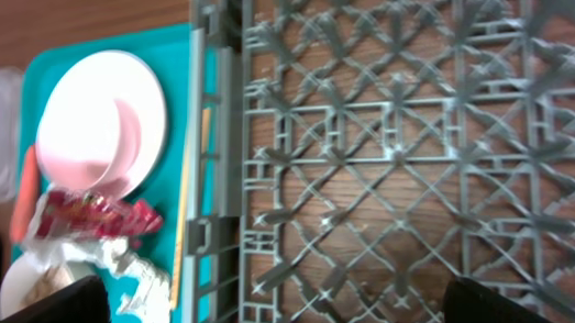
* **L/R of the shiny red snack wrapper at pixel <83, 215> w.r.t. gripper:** left
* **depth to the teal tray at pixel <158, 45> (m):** 0.43
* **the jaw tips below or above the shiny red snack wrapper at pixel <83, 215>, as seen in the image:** below
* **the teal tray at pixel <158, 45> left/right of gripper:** left
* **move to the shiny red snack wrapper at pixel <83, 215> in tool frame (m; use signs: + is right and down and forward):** -0.22, 0.14, 0.26
